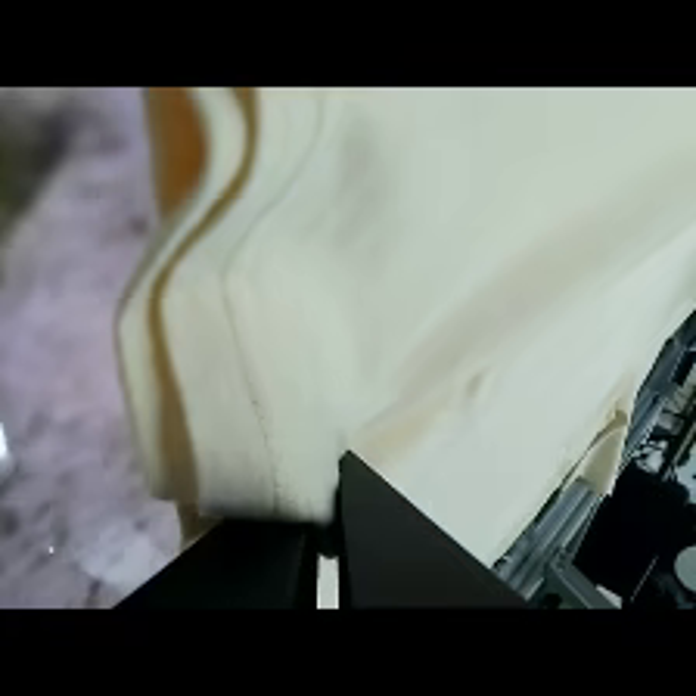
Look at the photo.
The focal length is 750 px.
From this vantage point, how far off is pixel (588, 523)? 75.4 centimeters
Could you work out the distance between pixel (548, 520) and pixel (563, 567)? 4.3 centimeters
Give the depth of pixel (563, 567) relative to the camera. 67.7 centimeters
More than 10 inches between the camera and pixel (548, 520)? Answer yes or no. yes
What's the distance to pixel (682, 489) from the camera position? 78.7 centimeters
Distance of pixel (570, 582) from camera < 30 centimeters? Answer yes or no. no
